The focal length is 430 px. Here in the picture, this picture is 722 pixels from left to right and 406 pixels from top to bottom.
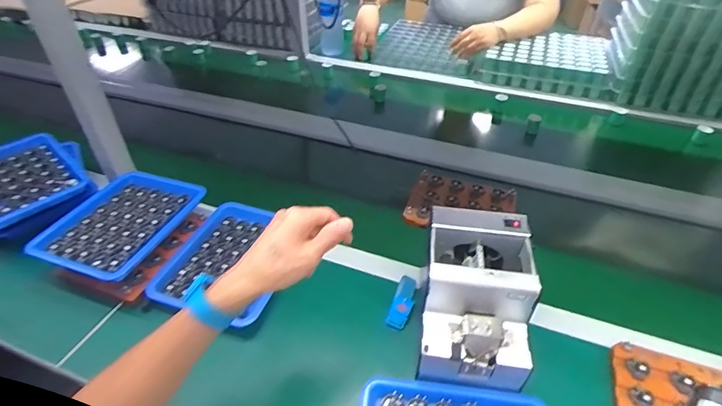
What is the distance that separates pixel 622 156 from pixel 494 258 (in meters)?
0.889

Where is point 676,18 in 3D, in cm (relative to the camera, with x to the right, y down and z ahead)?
(75.4, -44.0, 102.6)

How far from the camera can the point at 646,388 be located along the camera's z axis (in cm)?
52.4

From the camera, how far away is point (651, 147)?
1139 millimetres

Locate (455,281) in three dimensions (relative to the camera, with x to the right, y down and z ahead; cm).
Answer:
(10.8, 9.0, 49.1)

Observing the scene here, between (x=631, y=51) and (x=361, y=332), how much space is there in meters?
0.986

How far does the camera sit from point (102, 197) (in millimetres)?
763

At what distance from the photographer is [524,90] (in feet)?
4.143

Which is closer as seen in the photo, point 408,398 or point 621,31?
point 408,398

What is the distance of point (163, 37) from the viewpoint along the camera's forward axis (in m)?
1.745

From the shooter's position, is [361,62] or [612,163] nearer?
[612,163]

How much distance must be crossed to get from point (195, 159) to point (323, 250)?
1404 millimetres

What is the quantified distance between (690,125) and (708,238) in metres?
0.670

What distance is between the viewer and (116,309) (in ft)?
2.051

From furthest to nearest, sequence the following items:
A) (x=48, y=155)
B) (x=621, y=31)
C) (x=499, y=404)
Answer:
(x=621, y=31) → (x=48, y=155) → (x=499, y=404)

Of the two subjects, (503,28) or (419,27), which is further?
(419,27)

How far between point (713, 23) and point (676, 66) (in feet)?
0.372

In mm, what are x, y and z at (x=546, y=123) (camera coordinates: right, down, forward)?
(559, -240, 1291)

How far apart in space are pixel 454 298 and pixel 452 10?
139.9cm

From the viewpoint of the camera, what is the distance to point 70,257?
0.647 m

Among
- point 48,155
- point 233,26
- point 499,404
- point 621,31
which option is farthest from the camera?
point 233,26

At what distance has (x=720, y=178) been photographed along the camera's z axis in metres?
1.095

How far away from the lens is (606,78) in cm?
114.4
